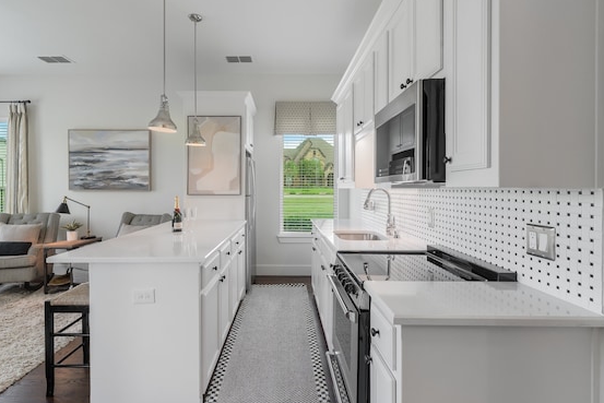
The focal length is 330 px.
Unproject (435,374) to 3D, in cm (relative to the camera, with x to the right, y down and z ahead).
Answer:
(41, 53, 106)

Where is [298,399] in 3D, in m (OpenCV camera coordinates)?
(-0.02, 1.20, 2.07)

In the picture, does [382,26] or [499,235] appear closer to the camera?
[499,235]

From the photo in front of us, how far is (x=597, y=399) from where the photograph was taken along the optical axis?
3.51 ft

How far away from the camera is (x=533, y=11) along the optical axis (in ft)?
3.39

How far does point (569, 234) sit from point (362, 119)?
70.6 inches

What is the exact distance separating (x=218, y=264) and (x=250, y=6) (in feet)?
7.60

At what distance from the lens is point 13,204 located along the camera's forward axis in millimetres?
4606

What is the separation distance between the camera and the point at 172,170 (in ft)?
16.0

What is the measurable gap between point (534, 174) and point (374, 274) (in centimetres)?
75

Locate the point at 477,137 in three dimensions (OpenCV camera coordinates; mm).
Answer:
(581, -215, 1134)

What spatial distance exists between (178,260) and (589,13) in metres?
1.91

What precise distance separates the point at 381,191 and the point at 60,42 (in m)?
3.96

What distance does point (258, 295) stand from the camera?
3.95 m

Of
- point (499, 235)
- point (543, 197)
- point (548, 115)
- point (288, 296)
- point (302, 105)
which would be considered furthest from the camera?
point (302, 105)

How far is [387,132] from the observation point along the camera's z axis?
1.91m

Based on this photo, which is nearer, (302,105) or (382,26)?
(382,26)

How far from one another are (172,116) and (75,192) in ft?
6.05

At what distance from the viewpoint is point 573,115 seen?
1.06 metres

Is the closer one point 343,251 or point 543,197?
point 543,197

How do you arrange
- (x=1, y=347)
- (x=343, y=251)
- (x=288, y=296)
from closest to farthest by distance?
(x=343, y=251) → (x=1, y=347) → (x=288, y=296)

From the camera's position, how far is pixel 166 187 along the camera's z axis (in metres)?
4.89

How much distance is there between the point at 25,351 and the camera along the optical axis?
2.54 meters
